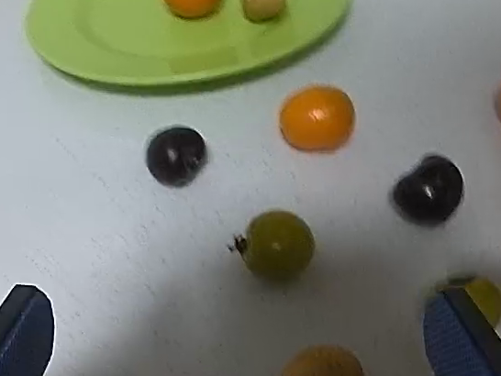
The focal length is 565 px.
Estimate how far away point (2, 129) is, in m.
0.306
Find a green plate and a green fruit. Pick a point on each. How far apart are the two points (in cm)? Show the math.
Green plate: at (99, 34), depth ≈ 35.9 cm
Green fruit: at (279, 245), depth ≈ 20.9 cm
Offset across the image ≈ 15.4 cm
Depth offset = 35.9 - 20.9 = 15.0 cm
Distance = sqrt(offset across the image^2 + depth offset^2) = sqrt(15.4^2 + 15.0^2) = 21.5 cm
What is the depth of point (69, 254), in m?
0.238
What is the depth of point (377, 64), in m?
0.323
